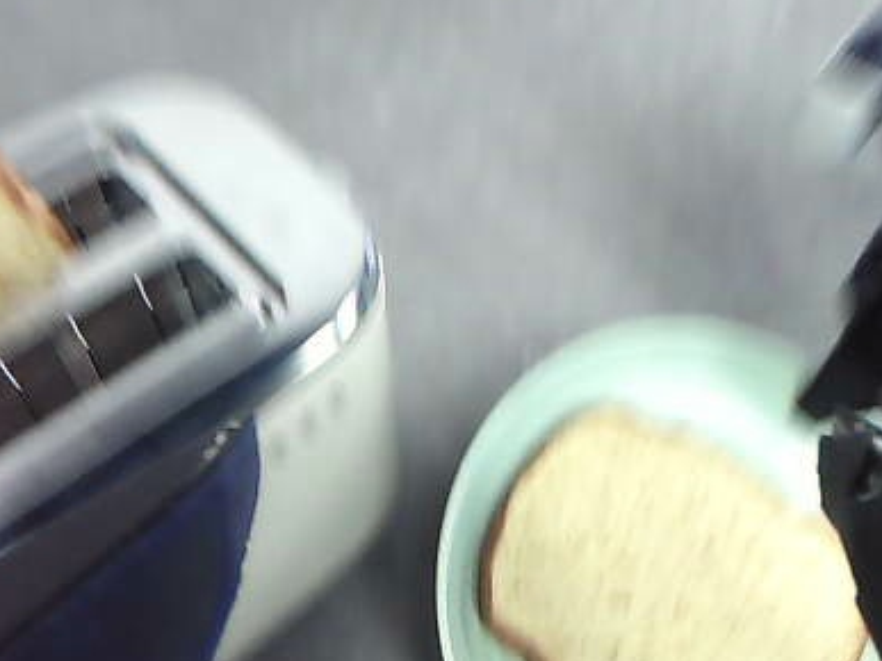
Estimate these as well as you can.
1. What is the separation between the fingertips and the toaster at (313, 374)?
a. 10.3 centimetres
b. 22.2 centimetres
b
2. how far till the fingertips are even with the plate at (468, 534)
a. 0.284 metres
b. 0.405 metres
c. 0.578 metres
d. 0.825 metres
a
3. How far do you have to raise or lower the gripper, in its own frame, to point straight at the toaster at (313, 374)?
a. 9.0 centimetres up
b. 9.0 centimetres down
b
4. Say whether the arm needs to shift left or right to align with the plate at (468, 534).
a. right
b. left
b
